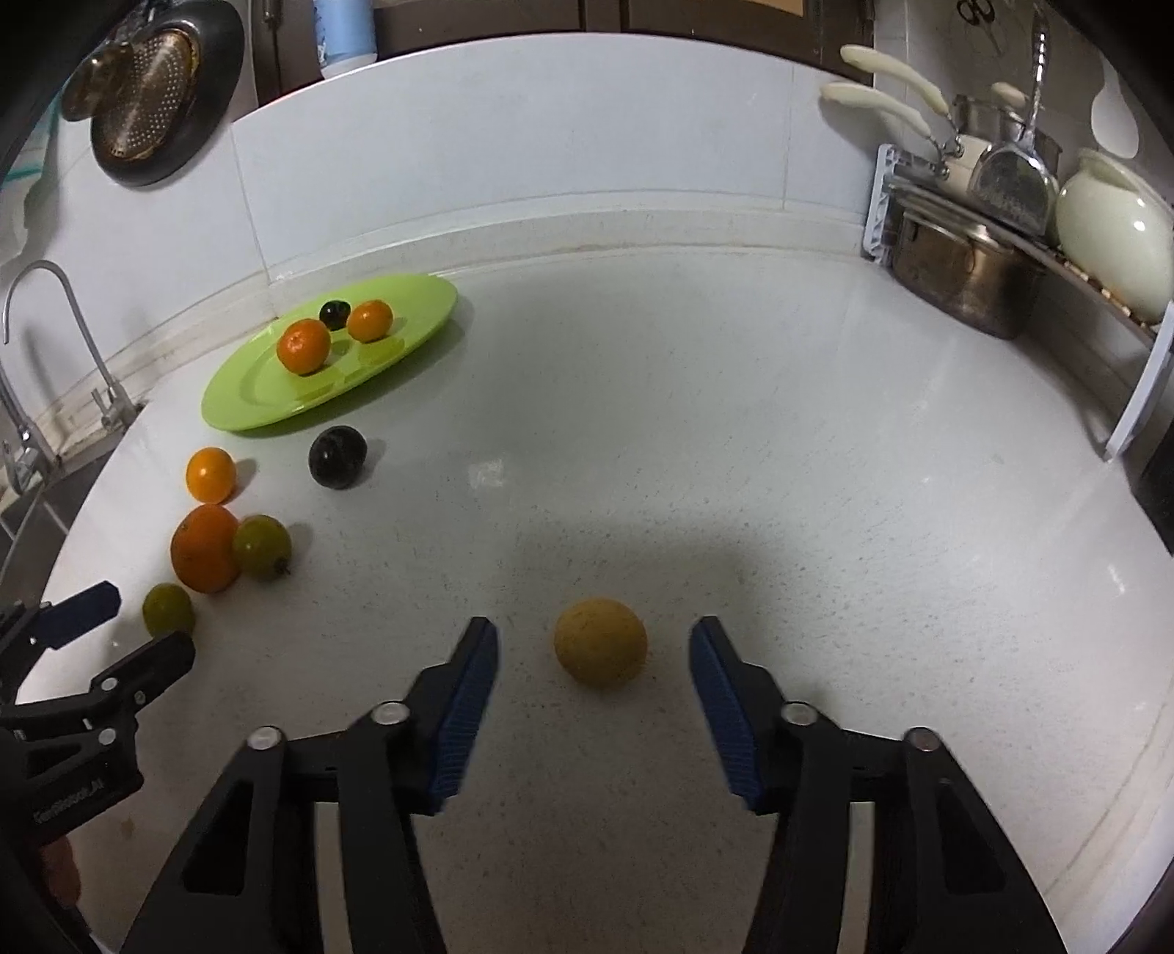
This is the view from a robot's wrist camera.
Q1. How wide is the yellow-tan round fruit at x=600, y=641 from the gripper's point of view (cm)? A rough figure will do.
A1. about 3 centimeters

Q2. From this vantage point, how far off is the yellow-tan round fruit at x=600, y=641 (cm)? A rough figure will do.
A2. about 12 centimeters

